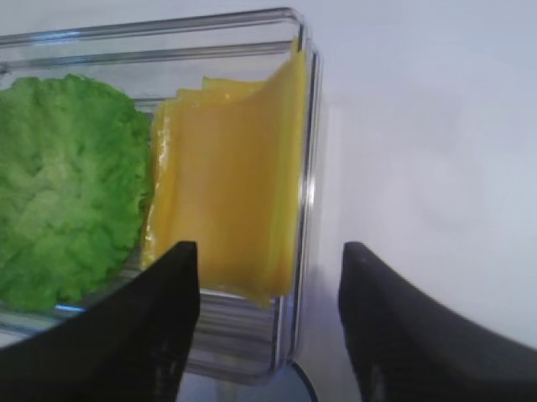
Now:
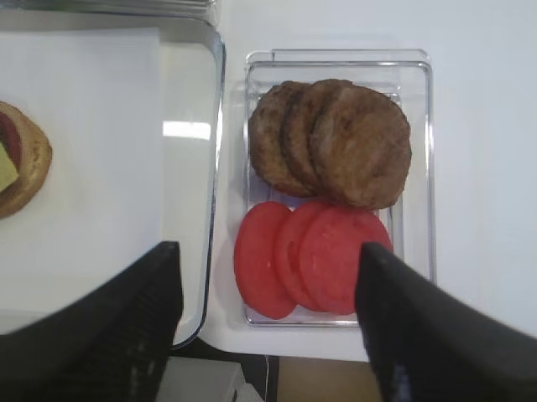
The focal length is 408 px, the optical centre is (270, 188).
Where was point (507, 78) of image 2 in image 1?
out of view
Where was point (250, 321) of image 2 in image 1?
out of view
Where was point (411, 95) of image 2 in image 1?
out of view
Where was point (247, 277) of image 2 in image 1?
out of view
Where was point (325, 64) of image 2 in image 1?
out of view
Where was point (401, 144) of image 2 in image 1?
out of view
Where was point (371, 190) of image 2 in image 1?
out of view
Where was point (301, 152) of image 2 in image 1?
out of view
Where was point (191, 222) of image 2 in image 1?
out of view
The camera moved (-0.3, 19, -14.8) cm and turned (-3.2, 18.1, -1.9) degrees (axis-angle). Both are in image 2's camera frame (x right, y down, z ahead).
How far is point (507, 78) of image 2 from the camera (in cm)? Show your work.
Match in image 1: out of view, so can't triangulate
Estimated depth ≈ 34.4 cm
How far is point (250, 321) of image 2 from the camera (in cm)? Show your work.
Match in image 1: out of view, so can't triangulate
Estimated depth ≈ 33.0 cm
